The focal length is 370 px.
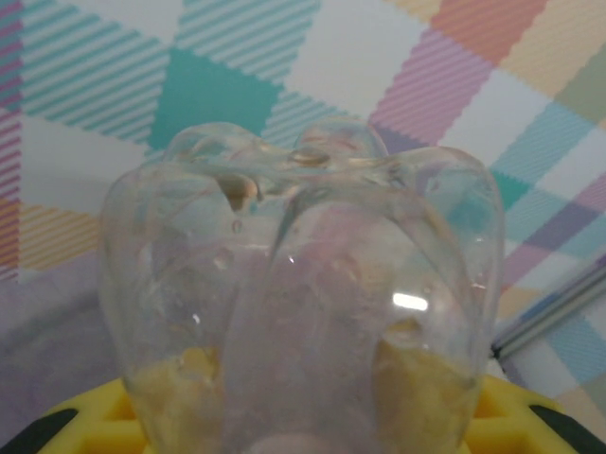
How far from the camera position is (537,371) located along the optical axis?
747 millimetres

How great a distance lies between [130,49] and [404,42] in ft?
0.682

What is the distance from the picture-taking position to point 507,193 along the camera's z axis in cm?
45.8

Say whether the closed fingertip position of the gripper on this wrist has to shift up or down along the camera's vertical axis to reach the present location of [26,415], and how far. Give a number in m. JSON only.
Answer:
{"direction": "down", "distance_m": 0.044}

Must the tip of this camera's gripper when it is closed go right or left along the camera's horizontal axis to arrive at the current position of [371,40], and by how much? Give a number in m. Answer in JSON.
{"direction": "right", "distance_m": 0.057}

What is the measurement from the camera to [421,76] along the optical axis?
320mm

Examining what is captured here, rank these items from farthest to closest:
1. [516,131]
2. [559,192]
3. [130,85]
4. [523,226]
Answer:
1. [523,226]
2. [559,192]
3. [516,131]
4. [130,85]

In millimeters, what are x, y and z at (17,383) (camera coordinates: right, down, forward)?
(-109, 61, 143)

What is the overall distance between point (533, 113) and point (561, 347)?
559 mm

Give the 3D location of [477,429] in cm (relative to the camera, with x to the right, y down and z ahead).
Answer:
(3.0, 3.3, 6.0)

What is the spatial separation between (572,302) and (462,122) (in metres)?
0.535

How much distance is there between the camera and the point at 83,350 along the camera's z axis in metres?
0.165

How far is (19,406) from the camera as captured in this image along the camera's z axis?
5.88 inches

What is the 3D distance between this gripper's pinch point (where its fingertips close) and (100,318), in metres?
0.112

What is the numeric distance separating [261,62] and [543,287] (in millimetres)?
651

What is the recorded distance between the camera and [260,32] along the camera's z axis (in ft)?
0.877

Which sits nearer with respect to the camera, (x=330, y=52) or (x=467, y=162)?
(x=330, y=52)

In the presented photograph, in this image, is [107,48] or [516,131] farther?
[516,131]

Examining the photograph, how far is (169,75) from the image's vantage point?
274 mm

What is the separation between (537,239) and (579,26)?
1.052 ft

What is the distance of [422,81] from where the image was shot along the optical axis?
1.064 feet

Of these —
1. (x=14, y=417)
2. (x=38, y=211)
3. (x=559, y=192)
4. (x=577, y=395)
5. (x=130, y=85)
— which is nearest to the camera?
(x=14, y=417)

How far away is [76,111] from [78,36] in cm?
5.5

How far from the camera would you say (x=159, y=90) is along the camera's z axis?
280 millimetres

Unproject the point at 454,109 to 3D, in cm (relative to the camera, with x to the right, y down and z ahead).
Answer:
(15.0, -11.4, 35.2)

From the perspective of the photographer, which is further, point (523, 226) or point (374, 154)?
point (523, 226)

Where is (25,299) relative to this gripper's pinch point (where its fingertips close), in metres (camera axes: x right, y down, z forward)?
(-0.108, -0.007, 0.052)
